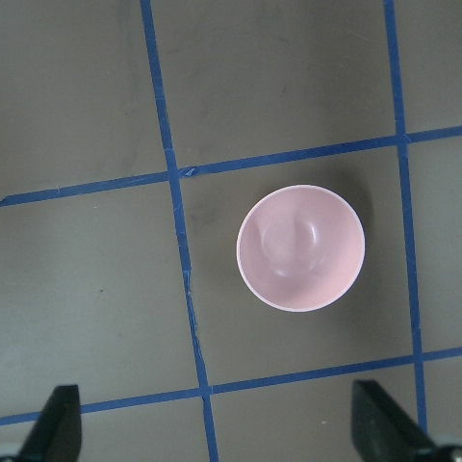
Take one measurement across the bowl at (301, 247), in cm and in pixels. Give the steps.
Real span ≈ 12.0 cm
Opposite edges: (254, 294), (346, 202)
Apparent span = √((346 − 254)² + (294 − 202)²) = 130 px
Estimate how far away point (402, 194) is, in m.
0.46
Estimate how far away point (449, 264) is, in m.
0.47
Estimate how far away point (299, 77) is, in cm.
44.4
